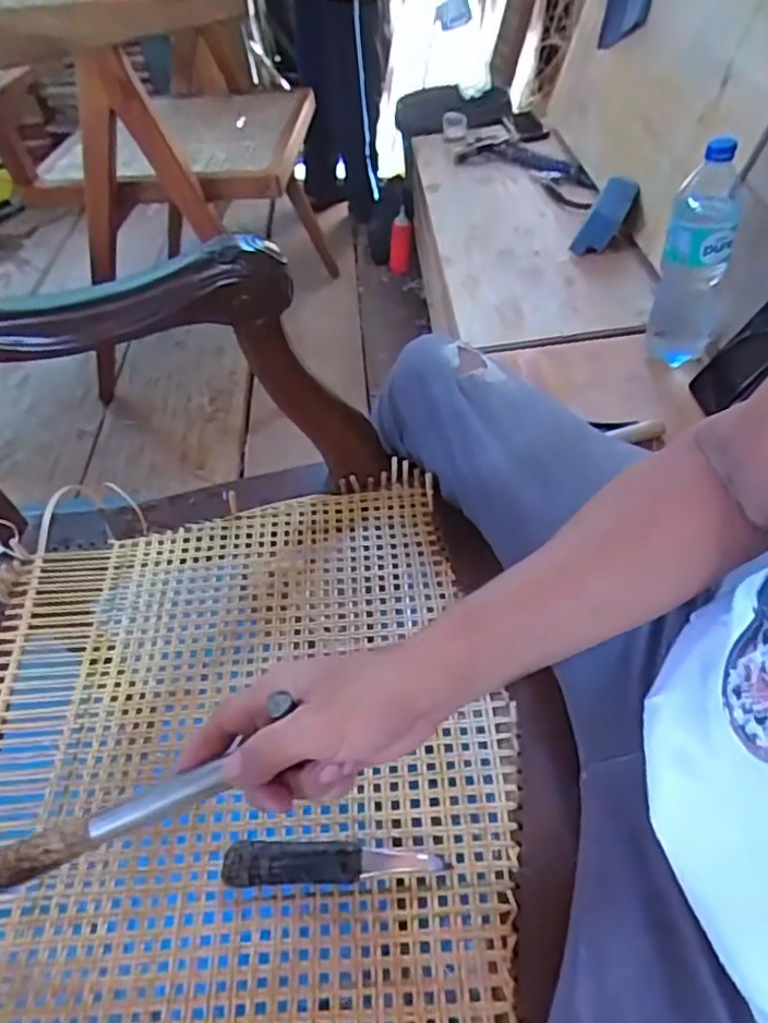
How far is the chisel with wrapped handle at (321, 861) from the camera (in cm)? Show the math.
Edge pixels: (222, 864), (448, 865)
Physical span ≈ 14.9 cm
Span in the image = √((448 − 222)² + (865 − 864)²) = 226 px
Focal length ≈ 670 px
Depth = focal length × physical span ÷ span in the image = 670 × 14.9 ÷ 226 = 44.2 cm
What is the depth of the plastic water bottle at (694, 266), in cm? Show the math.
Edge pixels: (726, 135), (670, 368)
Physical span ≈ 30.6 cm
Span in the image = √((726 − 670)² + (368 − 135)²) = 240 px
Depth = focal length × physical span ÷ span in the image = 670 × 30.6 ÷ 240 = 85.4 cm
